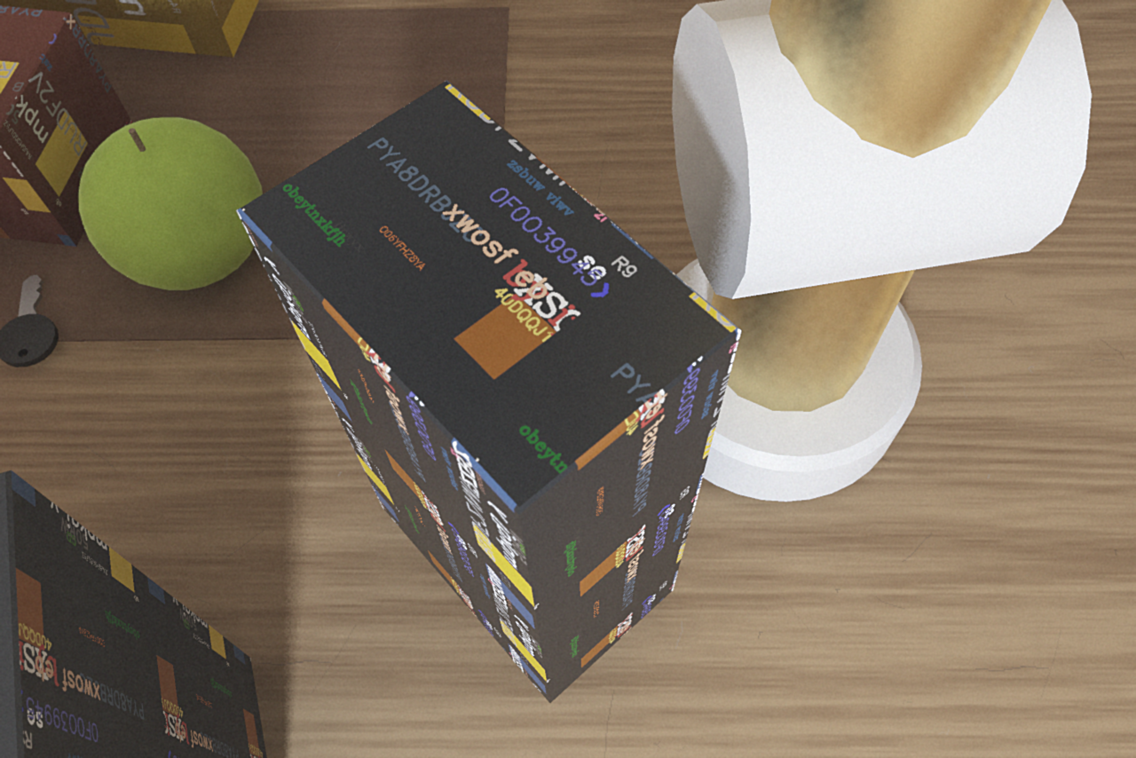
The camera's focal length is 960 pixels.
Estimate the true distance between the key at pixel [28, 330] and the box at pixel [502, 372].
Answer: About 30.1 centimetres.
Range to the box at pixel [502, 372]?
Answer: About 18.9 centimetres.
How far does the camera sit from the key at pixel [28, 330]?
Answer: About 40.1 centimetres.
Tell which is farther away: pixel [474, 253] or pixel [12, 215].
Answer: Pixel [12, 215].
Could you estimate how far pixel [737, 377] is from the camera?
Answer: About 33.9 centimetres.
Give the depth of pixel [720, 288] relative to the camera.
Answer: About 26.9 centimetres.
